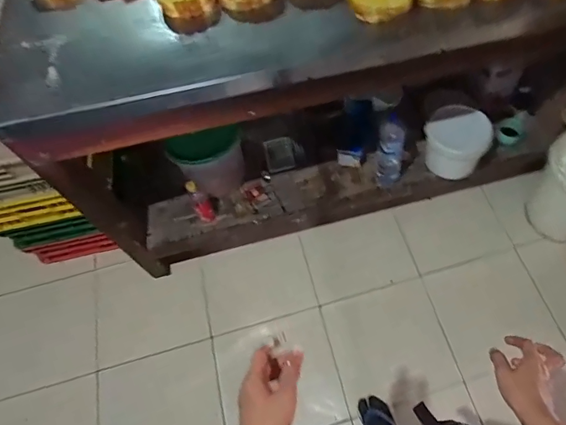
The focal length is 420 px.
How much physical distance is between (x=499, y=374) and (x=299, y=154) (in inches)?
46.41

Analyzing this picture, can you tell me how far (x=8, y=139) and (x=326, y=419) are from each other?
1.17m

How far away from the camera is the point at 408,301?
58.64 inches

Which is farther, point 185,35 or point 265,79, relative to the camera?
point 265,79

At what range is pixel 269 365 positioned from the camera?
53.0 cm

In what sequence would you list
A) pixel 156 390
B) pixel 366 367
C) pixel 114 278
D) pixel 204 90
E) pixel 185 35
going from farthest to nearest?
pixel 114 278, pixel 156 390, pixel 366 367, pixel 204 90, pixel 185 35

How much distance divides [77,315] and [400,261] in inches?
49.03

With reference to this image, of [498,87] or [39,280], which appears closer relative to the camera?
[498,87]

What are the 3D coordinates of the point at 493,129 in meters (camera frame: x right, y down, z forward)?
(0.751, -0.294, 1.410)

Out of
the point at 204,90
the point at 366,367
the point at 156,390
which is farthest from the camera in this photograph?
the point at 156,390

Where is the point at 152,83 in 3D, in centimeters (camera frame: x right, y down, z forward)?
(-33.1, -33.2, 117.3)

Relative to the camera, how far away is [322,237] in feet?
5.53

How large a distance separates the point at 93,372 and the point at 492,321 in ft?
4.68

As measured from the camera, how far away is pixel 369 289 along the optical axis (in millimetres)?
1563

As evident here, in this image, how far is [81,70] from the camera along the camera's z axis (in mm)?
1111

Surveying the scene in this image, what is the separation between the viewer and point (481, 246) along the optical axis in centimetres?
152.3

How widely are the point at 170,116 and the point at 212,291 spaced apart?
679 mm

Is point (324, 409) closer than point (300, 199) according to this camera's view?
Yes

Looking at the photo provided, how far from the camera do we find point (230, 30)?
3.732 ft

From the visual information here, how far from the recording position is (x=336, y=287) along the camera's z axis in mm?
1609

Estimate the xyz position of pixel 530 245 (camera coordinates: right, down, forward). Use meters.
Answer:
(0.988, 0.130, 1.543)

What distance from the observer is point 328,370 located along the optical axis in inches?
56.29

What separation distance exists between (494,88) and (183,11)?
1.17m
